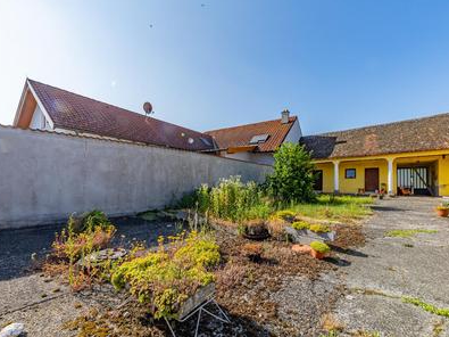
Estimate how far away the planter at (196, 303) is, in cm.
164.2
